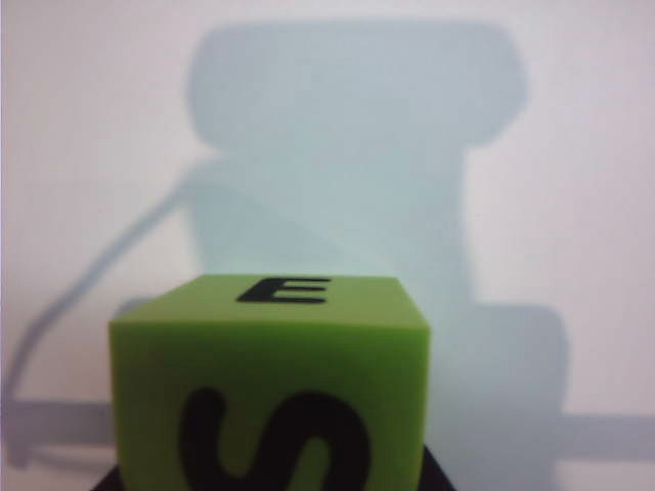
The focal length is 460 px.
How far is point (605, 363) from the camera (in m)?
0.125
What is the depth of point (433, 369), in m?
0.126
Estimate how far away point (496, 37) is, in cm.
11.7
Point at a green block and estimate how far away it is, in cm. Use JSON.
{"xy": [280, 384], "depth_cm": 7.5}
